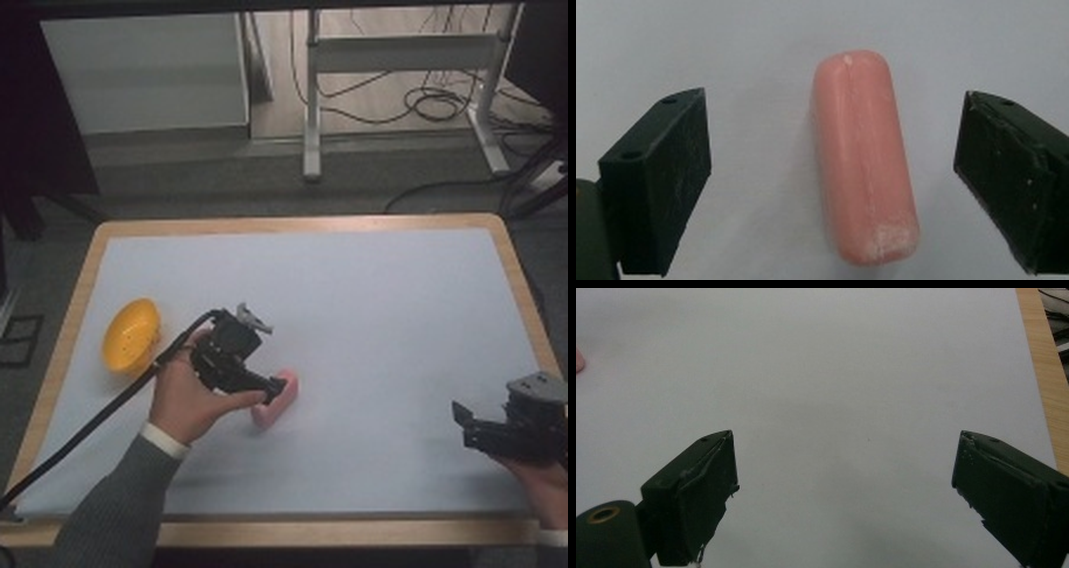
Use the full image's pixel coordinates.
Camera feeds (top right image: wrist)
Input: If I'm looking through this camera, how far away is the pink bar located at column 863, row 153?
Output: 135 millimetres
Input: What's the z-distance of point column 763, row 35 from the camera?
Output: 198 millimetres
Input: Give the depth of point column 938, row 109 relative to the camera.
Output: 196 millimetres
Input: Is distance camera to point column 736, row 244 smaller than 100 millimetres?
Output: no
Input: Which one is less deep in the scene, point column 768, row 236 or point column 820, row 148?
Output: point column 820, row 148
